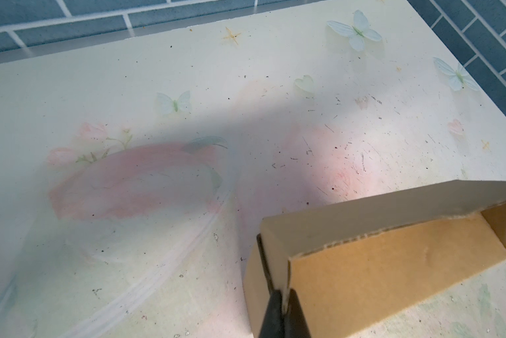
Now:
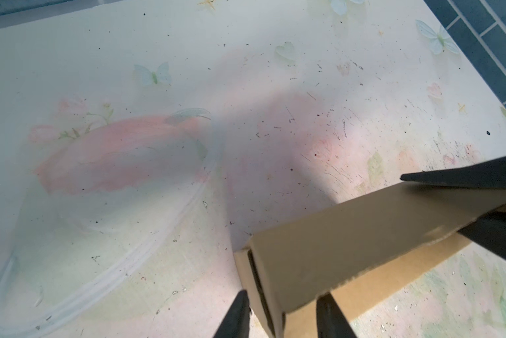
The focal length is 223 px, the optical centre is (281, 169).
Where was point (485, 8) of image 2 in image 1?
[504, 48]
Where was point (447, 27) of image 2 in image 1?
[465, 65]
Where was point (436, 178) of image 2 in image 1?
moved
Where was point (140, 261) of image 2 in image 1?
[143, 298]
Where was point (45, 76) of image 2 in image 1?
[72, 100]
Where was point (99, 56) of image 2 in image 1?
[124, 83]
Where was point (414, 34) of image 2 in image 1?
[432, 71]
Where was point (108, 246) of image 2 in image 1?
[111, 279]
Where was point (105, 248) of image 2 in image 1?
[108, 280]
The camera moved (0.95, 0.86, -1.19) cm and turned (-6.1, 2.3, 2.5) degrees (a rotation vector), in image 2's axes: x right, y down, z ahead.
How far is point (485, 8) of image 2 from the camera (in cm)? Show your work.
In image 1: (504, 48)
Lens distortion: small, but non-square pixels can throw off triangulation
Depth by eye ≈ 48.7 cm
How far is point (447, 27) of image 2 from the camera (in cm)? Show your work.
In image 1: (465, 65)
Lens distortion: small, but non-square pixels can throw off triangulation
Depth by eye ≈ 55.0 cm
